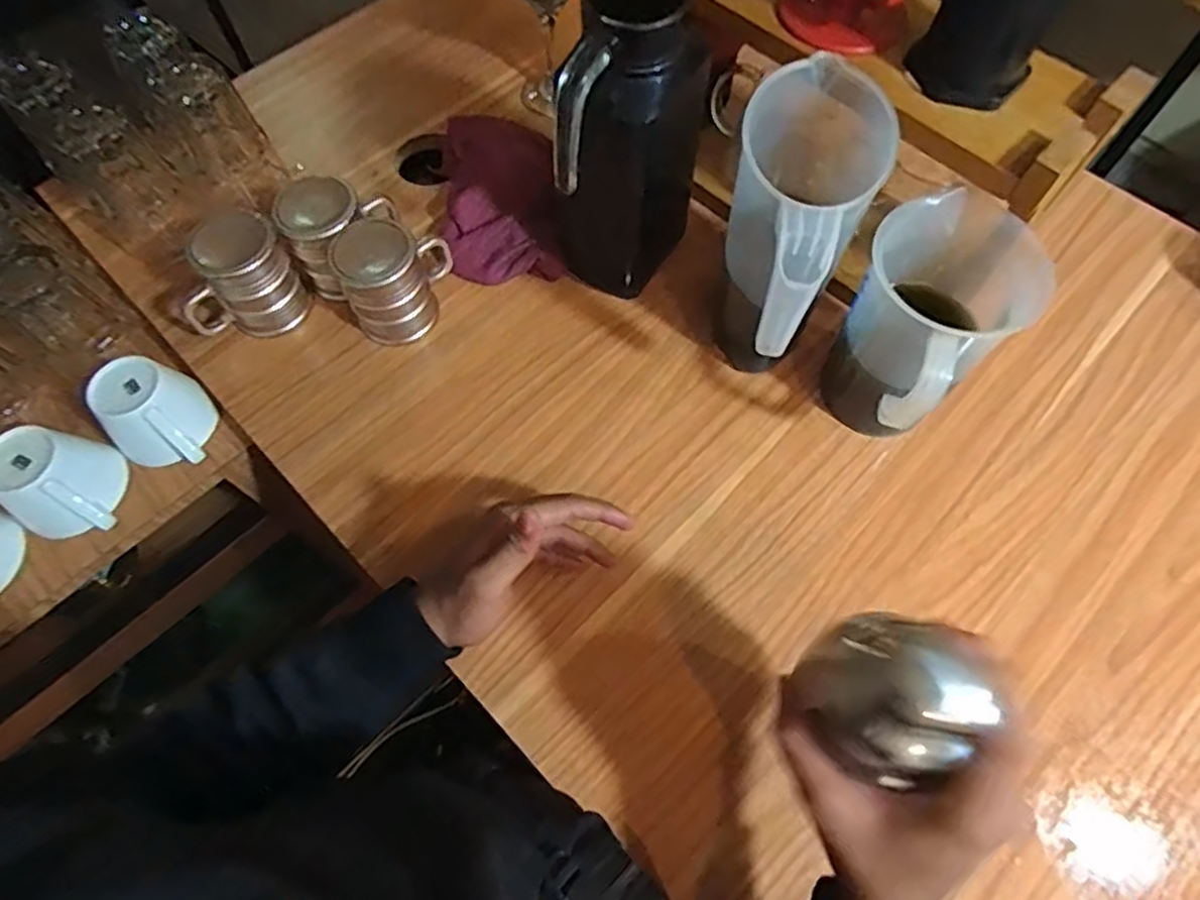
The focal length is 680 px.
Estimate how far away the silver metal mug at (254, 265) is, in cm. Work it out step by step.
Endpoints: (180, 305), (312, 304)
Real span ≈ 11.4 cm
Span in the image = sqrt((312 - 180)^2 + (305 - 304)^2) = 132 px
Distance = focal length * real span / span in the image = 680 * 11.4 / 132 = 58.7 cm
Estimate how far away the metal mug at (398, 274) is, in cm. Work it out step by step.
Endpoints: (386, 218), (386, 346)
Real span ≈ 11.3 cm
Span in the image = 346 - 218 = 128 px
Distance = focal length * real span / span in the image = 680 * 11.3 / 128 = 60.0 cm
